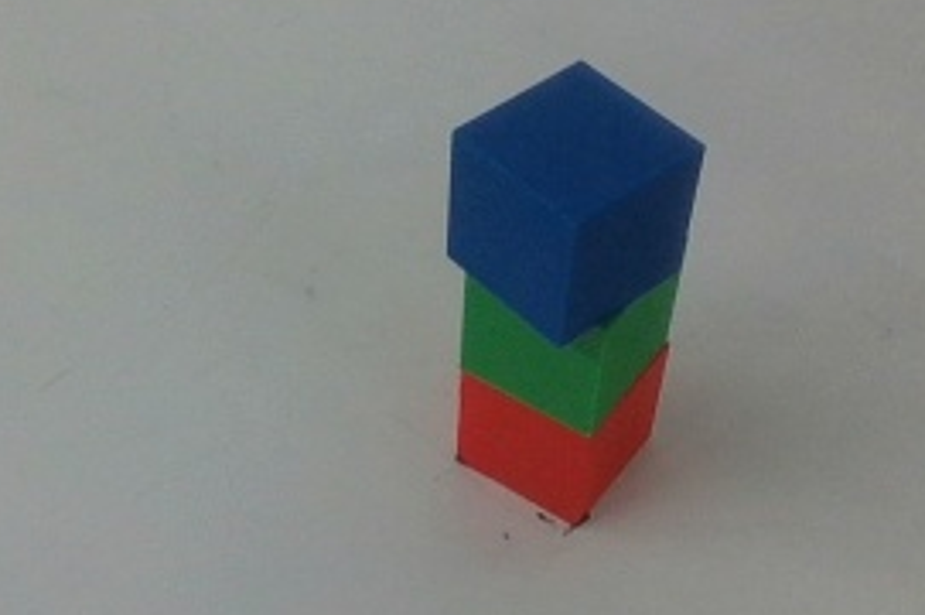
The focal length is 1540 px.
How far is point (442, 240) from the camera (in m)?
0.610
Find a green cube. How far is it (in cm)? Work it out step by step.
Location: (571, 377)
Opposite edges: (462, 355), (653, 355)
Size in the image = 653 - 462 = 191 px
Physical size ≈ 6.0 cm
Depth = focal length · physical size / size in the image = 1540 · 6.0 / 191 = 48.4 cm
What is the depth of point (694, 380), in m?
0.564
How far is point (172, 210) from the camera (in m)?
0.621
